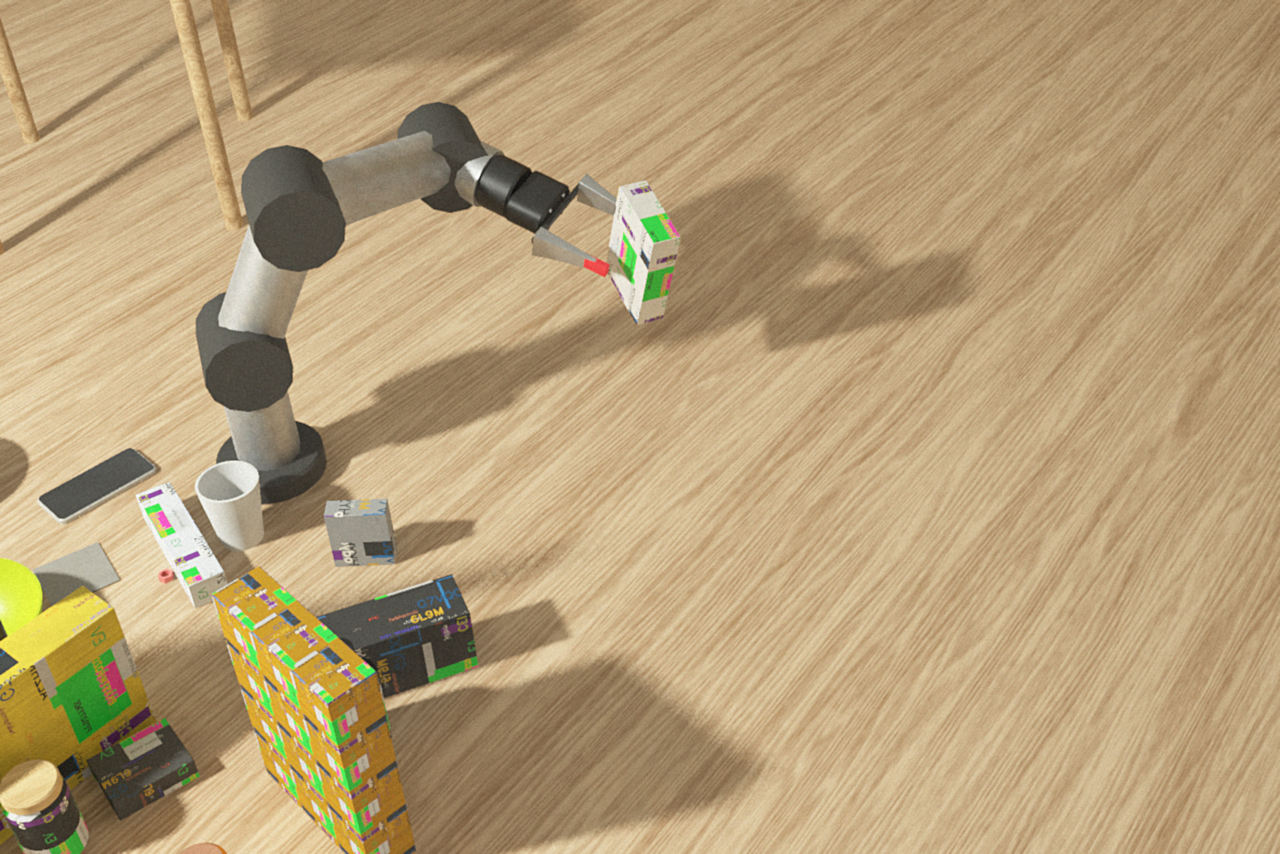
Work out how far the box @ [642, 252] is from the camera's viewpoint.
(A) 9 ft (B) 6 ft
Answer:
B
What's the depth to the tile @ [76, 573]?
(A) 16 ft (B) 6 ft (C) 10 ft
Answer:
B
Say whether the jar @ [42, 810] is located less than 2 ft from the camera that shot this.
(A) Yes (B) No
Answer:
B
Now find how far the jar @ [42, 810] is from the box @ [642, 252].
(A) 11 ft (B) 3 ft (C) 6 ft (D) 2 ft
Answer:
B
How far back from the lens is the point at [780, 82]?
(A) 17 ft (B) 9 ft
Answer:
B
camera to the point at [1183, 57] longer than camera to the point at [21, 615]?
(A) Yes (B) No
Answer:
A
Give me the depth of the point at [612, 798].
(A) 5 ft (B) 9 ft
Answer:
A
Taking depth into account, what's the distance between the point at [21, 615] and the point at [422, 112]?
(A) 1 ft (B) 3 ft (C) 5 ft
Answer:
B
